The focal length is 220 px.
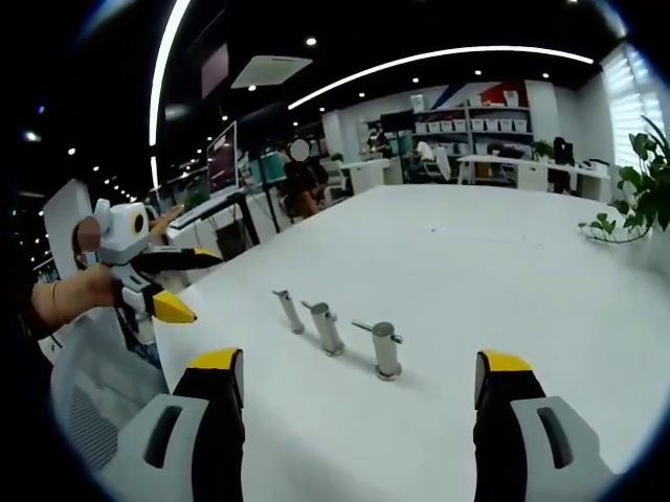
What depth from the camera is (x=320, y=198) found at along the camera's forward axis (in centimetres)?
250.0

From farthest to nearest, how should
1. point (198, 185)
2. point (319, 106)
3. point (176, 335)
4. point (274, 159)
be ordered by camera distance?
point (319, 106), point (198, 185), point (274, 159), point (176, 335)

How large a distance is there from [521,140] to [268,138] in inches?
193.49

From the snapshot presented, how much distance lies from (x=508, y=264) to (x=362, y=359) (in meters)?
0.29

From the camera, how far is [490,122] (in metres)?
3.51

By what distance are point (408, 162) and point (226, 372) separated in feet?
16.10

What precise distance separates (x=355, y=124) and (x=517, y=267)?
6.42m

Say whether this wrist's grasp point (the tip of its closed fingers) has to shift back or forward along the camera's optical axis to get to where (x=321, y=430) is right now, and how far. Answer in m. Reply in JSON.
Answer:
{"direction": "forward", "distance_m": 0.027}

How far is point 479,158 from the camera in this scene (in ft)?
8.60

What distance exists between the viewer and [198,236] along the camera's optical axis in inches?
65.47

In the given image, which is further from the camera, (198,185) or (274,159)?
(198,185)

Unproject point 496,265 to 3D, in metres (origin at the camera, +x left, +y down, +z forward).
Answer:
(-0.253, 0.017, 0.320)

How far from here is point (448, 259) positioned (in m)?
0.37

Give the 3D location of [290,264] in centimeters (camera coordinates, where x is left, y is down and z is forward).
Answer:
(12.9, 1.9, 48.3)

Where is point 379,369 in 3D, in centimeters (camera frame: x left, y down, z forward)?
(-3.0, 11.3, 19.7)

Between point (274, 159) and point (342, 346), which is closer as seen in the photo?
point (342, 346)

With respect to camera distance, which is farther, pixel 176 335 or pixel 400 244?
pixel 400 244

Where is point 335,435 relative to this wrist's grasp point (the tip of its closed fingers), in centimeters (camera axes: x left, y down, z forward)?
(1.6, 9.5, 2.1)

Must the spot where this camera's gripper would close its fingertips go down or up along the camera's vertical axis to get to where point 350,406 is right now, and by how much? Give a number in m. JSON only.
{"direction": "down", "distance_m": 0.079}

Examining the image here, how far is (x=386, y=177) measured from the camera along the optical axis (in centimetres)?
390.5

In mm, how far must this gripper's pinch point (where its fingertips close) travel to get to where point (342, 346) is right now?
126

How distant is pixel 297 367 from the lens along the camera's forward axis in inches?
8.90

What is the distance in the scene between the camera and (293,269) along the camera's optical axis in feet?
1.49

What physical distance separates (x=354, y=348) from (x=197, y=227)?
198.3cm

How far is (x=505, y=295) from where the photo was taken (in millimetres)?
253

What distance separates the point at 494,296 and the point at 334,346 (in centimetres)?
22.4

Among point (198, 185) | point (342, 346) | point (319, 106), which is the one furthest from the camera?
point (319, 106)
